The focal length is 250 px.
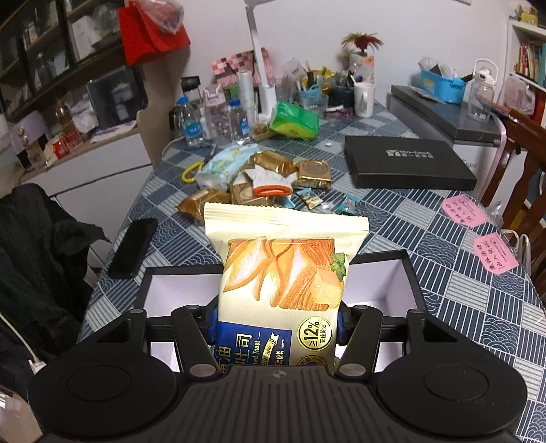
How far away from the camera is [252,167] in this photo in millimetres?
563

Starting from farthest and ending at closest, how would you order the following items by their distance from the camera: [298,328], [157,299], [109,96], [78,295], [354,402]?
[109,96] > [78,295] > [157,299] > [298,328] > [354,402]

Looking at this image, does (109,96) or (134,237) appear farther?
(109,96)

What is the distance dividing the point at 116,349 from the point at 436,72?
126.2cm

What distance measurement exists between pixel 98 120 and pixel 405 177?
115.6 centimetres

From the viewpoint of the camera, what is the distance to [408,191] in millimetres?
534

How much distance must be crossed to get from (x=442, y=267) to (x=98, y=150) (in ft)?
3.847

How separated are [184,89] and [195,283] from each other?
0.863 meters

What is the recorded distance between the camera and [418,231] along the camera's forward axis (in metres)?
0.447

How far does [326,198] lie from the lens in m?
0.543

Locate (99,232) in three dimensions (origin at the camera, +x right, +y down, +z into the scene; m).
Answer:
(-0.498, -0.005, 0.584)

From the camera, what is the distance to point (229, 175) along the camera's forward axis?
55.4 cm

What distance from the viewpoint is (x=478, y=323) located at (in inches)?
11.71

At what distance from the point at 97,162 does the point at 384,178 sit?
105.8cm

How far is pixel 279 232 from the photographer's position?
4.37 inches

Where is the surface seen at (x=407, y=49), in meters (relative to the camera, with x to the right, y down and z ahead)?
(0.637, -0.912, 0.890)

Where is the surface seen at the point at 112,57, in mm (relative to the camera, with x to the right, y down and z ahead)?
(-685, -727, 690)

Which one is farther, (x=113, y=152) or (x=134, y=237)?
(x=113, y=152)

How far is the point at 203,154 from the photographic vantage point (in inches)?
30.00

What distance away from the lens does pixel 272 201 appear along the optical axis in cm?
49.8

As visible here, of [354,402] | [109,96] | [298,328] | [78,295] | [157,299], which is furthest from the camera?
[109,96]

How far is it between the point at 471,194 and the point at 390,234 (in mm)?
301

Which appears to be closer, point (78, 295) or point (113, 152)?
point (78, 295)
